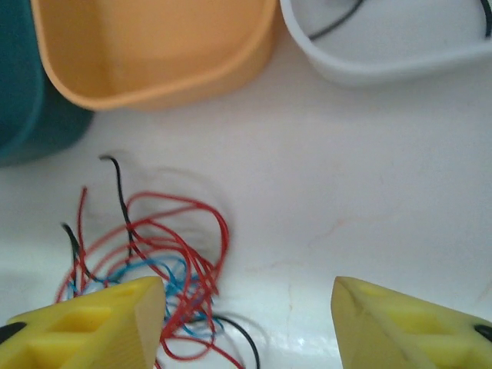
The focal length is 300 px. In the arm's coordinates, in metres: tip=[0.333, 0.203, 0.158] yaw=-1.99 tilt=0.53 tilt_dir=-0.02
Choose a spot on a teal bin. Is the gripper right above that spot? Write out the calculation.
Teal bin: pixel (41, 123)
Spot straight below the gripper: (288, 231)
Offset right in the image ≈ -0.168 m
Offset up in the image ≈ 0.078 m
Image right, in the arm's axes = (cos(yaw), sin(yaw)) = (cos(-1.99), sin(-1.99)) = (-0.407, -0.913)
Image up, in the arm's axes = (-sin(yaw), cos(yaw)) = (0.913, -0.407)
Move = offset right × image right + offset up × image up = -0.168 × (-0.407, -0.913) + 0.078 × (0.913, -0.407) = (0.140, 0.122) m
Target = tip + move = (0.333, 0.203) + (0.140, 0.122) = (0.473, 0.325) m
Distance to move = √(0.140² + 0.122²) = 0.186 m
Lined up (within 0.02 m)? 0.186 ≥ 0.02, so no
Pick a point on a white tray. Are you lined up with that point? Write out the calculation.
White tray: pixel (393, 40)
Spot straight below the gripper: (288, 231)
Offset right in the image ≈ 0.075 m
Offset up in the image ≈ 0.137 m
Image right, in the arm's axes = (cos(yaw), sin(yaw)) = (cos(-1.99), sin(-1.99)) = (-0.407, -0.913)
Image up, in the arm's axes = (-sin(yaw), cos(yaw)) = (0.913, -0.407)
Move = offset right × image right + offset up × image up = 0.075 × (-0.407, -0.913) + 0.137 × (0.913, -0.407) = (0.095, -0.124) m
Target = tip + move = (0.333, 0.203) + (0.095, -0.124) = (0.428, 0.079) m
Distance to move = √(0.095² + (-0.124)²) = 0.156 m
Lined up (within 0.02 m)? 0.156 ≥ 0.02, so no
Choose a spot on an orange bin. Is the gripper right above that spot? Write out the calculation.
Orange bin: pixel (137, 54)
Spot straight below the gripper: (288, 231)
Offset right in the image ≈ -0.128 m
Offset up in the image ≈ 0.147 m
Image right, in the arm's axes = (cos(yaw), sin(yaw)) = (cos(-1.99), sin(-1.99)) = (-0.407, -0.913)
Image up, in the arm's axes = (-sin(yaw), cos(yaw)) = (0.913, -0.407)
Move = offset right × image right + offset up × image up = -0.128 × (-0.407, -0.913) + 0.147 × (0.913, -0.407) = (0.186, 0.057) m
Target = tip + move = (0.333, 0.203) + (0.186, 0.057) = (0.519, 0.260) m
Distance to move = √(0.186² + 0.057²) = 0.195 m
Lined up (within 0.02 m)? 0.195 ≥ 0.02, so no
